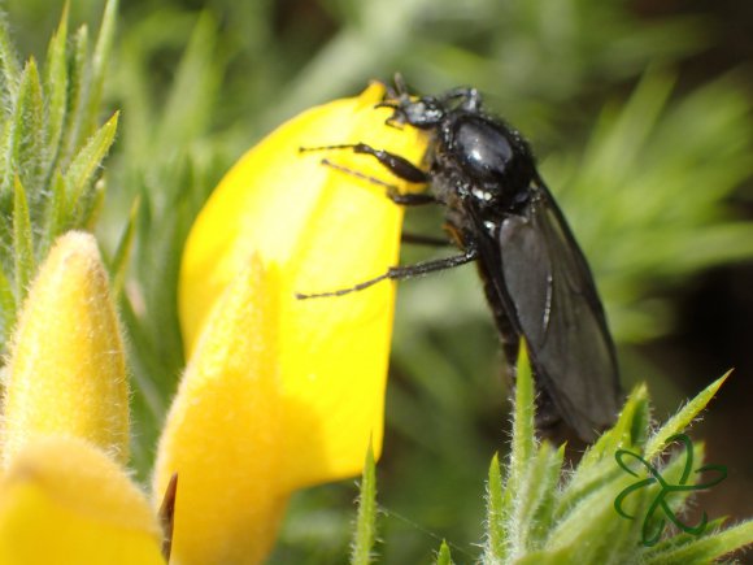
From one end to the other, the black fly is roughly one centimetre.
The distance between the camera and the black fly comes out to five centimetres.
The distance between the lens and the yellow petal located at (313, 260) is four centimetres.
